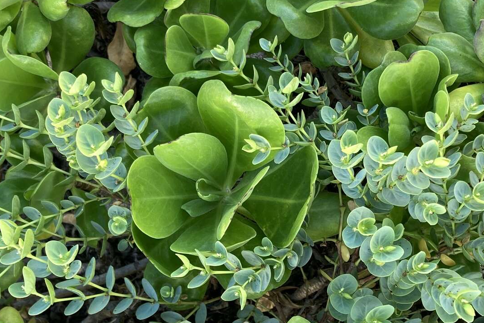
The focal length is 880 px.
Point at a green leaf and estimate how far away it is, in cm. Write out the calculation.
Pixel: (237, 124)
Edge pixels: (204, 83), (252, 166)
Span in the image = √((252 − 204)² + (166 − 83)²) = 96 px
Physical span ≈ 5.2 cm
Depth = focal length × physical span ÷ span in the image = 880 × 5.2 ÷ 96 = 47.7 cm
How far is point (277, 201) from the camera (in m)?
0.487
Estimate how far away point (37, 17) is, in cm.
54.3
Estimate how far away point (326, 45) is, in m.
0.548
